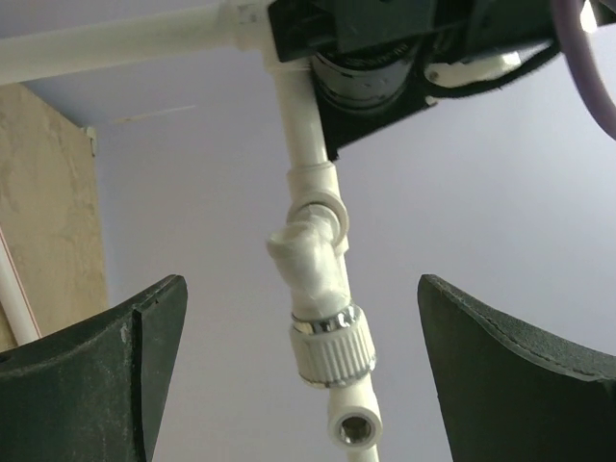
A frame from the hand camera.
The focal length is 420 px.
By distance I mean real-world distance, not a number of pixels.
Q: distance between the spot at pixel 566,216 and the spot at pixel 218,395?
About 27.3 in, straight-line.
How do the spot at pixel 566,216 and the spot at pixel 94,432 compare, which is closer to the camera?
It looks like the spot at pixel 94,432 is nearer.
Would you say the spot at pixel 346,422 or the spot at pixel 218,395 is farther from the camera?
The spot at pixel 218,395.
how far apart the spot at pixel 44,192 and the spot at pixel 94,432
They're about 25.3 in apart.
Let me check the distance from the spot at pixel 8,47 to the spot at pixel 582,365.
Around 12.6 in, point to point.
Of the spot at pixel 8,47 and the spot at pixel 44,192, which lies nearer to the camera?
The spot at pixel 8,47 sits closer.
